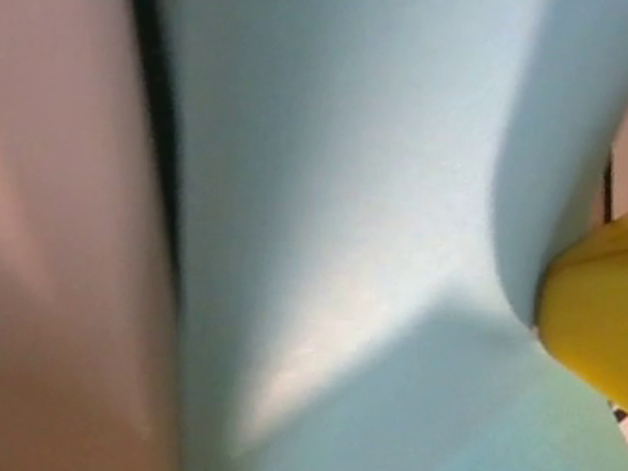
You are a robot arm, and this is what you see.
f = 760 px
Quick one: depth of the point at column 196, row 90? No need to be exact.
8 centimeters
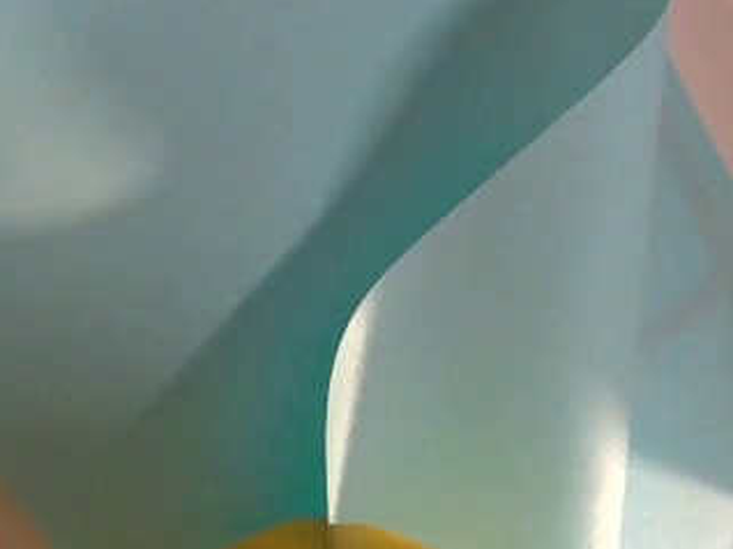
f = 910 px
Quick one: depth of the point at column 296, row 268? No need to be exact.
10 centimeters
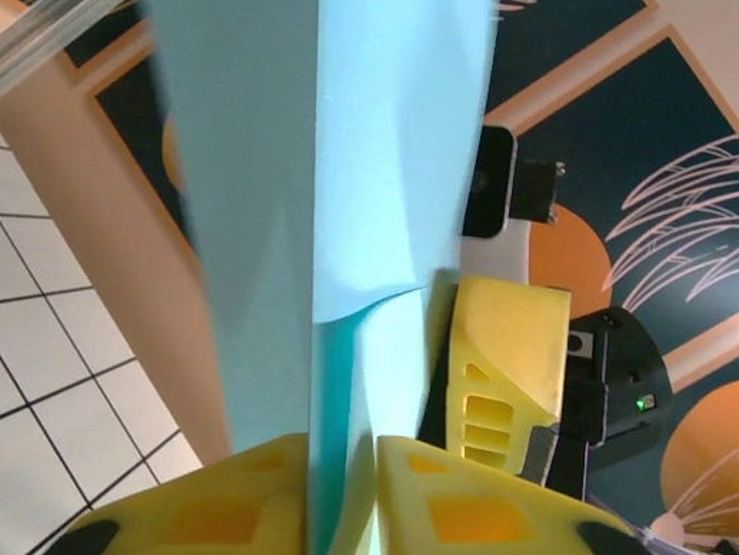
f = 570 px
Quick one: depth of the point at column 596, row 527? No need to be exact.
7 centimeters
